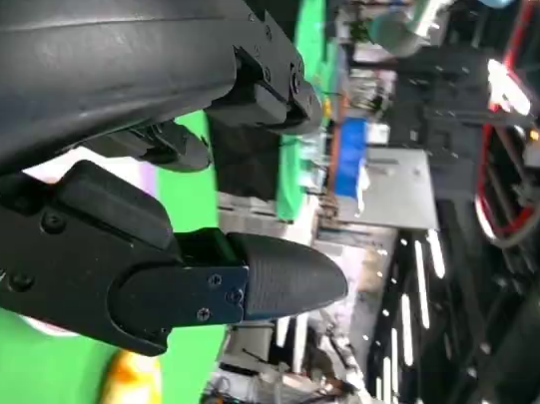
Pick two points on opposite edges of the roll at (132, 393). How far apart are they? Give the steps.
True span ≈ 7.1 cm
Edges: (100, 387), (162, 400)
Span in pixels = √((162 - 100)² + (400 - 387)²) = 63 px
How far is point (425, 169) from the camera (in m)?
1.71
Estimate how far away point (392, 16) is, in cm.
156.8
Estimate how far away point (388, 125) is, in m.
2.53
